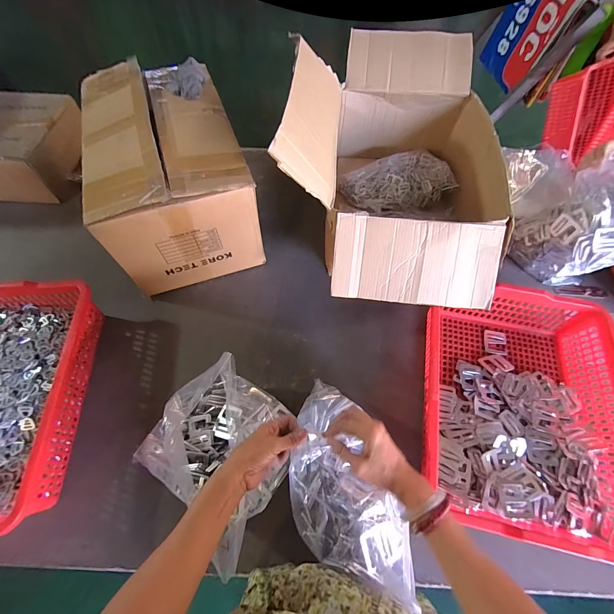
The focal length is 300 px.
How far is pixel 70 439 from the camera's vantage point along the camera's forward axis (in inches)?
24.50

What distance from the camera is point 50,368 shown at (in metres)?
0.613

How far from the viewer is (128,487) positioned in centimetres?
58.9

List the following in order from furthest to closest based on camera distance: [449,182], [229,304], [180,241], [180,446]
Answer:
[449,182] > [229,304] > [180,241] > [180,446]

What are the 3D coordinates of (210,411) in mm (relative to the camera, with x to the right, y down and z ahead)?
(-193, 209, 593)

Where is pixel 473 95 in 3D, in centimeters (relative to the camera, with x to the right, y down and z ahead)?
(47.8, -60.7, 85.3)

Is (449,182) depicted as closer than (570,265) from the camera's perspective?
No

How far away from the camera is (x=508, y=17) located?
1.601 meters

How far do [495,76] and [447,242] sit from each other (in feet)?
5.845

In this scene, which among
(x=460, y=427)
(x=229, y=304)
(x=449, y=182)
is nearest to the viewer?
(x=460, y=427)

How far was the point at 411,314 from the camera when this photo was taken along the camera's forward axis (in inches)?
31.37

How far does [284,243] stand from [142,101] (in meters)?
0.482

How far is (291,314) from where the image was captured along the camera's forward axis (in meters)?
0.777

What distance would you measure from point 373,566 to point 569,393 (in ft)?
1.864

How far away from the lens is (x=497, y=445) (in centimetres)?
57.6

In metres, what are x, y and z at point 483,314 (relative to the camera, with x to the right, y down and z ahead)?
(0.447, 0.019, 0.749)

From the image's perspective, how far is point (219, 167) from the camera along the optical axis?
2.158 ft

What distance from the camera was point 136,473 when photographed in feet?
1.965

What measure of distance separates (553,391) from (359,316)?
455 millimetres

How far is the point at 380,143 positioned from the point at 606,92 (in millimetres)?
1159

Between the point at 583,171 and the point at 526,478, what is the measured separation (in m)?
0.660

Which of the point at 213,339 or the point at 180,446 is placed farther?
the point at 213,339
